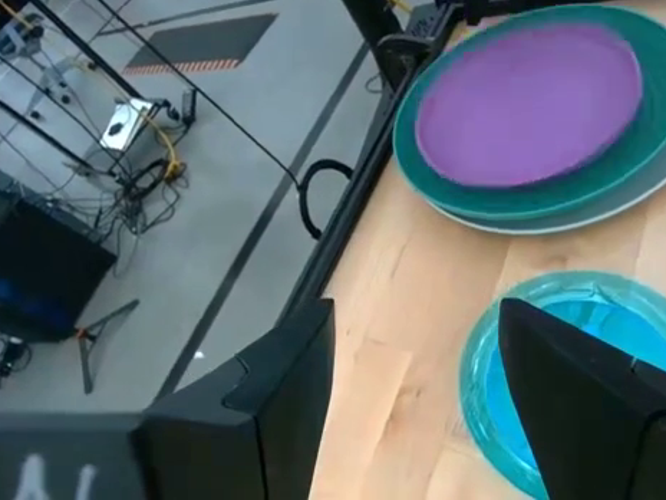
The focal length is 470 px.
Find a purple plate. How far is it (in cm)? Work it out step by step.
Position in the image: (530, 105)
Opposite edges: (418, 142), (639, 69)
Size in pixels = √((639 - 418)² + (142 - 69)²) = 233 px
Actual size ≈ 18.6 cm
Depth = focal length · actual size / size in pixels = 470 · 18.6 / 233 = 37.5 cm
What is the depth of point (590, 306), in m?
0.332
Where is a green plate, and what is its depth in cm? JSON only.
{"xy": [551, 197], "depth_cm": 34.9}
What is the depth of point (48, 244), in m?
2.117
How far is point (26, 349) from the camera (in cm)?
234.4
